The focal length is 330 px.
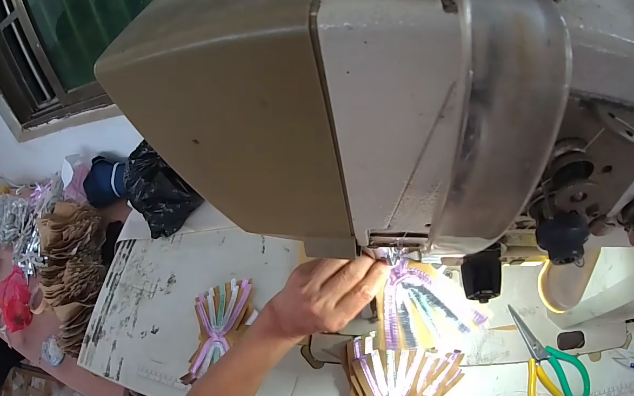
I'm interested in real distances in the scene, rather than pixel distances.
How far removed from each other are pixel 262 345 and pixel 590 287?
15.14 inches

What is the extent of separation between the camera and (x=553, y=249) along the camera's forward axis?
0.321 feet

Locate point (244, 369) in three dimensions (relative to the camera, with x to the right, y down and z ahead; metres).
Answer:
(-0.077, 0.172, 0.300)

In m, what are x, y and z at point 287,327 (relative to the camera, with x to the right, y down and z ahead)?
(-0.030, 0.124, 0.303)

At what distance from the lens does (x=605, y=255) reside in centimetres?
26.4

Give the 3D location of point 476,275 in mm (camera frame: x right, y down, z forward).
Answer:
(79, 38, 149)

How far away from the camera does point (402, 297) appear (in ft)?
0.905

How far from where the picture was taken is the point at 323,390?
384mm

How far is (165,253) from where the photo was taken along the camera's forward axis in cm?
57.1

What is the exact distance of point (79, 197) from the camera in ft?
2.423

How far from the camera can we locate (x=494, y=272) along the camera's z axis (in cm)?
14.6

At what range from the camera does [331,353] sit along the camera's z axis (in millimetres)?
417

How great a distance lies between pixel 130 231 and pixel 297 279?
1.635 feet

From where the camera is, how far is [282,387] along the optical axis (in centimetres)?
39.4
